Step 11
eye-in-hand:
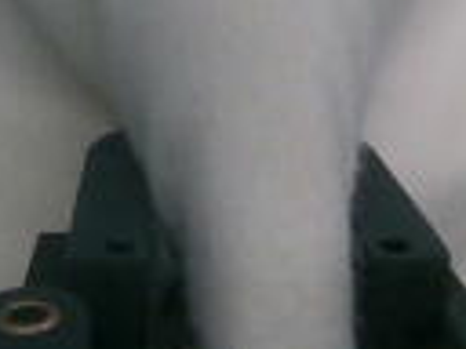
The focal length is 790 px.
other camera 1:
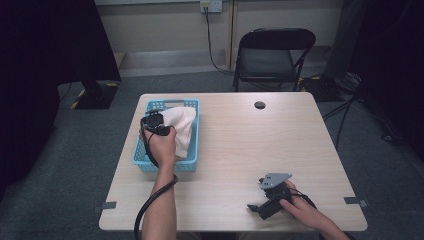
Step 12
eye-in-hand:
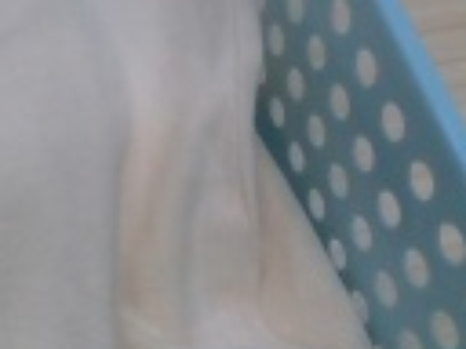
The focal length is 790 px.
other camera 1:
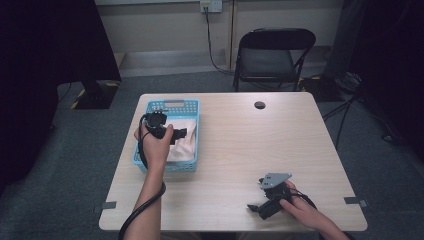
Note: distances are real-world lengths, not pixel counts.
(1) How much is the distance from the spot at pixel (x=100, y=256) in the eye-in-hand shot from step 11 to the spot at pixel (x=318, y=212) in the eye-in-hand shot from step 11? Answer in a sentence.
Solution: The real-world distance between the spot at pixel (x=100, y=256) in the eye-in-hand shot from step 11 and the spot at pixel (x=318, y=212) in the eye-in-hand shot from step 11 is approximately 0.023 metres.
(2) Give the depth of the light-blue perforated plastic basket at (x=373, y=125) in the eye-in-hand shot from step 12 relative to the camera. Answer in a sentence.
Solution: Relative to the camera, the light-blue perforated plastic basket at (x=373, y=125) in the eye-in-hand shot from step 12 sits at a depth of 0.192 metres.
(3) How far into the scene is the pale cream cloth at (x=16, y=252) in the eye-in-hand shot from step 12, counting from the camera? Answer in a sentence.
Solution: The z-distance from the camera to the pale cream cloth at (x=16, y=252) in the eye-in-hand shot from step 12 is 0.174 metres.
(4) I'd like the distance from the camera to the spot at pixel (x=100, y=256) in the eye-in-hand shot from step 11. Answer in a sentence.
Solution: The spot at pixel (x=100, y=256) in the eye-in-hand shot from step 11 is at a depth of 0.079 metres.
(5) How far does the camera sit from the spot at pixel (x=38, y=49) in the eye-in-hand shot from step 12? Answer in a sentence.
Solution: Measured from the camera, the spot at pixel (x=38, y=49) in the eye-in-hand shot from step 12 is 0.204 metres away.
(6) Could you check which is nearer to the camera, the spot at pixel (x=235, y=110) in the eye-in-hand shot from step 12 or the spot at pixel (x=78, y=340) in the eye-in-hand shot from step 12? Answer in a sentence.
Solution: Looking at the spot at pixel (x=235, y=110) in the eye-in-hand shot from step 12 and the spot at pixel (x=78, y=340) in the eye-in-hand shot from step 12, the camera sits closer to the spot at pixel (x=78, y=340) in the eye-in-hand shot from step 12.
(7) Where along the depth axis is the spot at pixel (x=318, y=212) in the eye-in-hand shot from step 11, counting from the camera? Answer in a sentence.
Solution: From the lens, the spot at pixel (x=318, y=212) in the eye-in-hand shot from step 11 is about 0.082 metres away.
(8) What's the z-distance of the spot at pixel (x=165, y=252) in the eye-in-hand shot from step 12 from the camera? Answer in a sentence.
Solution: From where the picture was taken, the spot at pixel (x=165, y=252) in the eye-in-hand shot from step 12 is about 0.194 metres away.
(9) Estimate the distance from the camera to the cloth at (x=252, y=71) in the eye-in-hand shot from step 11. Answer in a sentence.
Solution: The depth of the cloth at (x=252, y=71) in the eye-in-hand shot from step 11 is 0.084 metres.
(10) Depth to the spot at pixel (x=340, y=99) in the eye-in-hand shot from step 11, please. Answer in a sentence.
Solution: From the lens, the spot at pixel (x=340, y=99) in the eye-in-hand shot from step 11 is about 0.086 metres away.
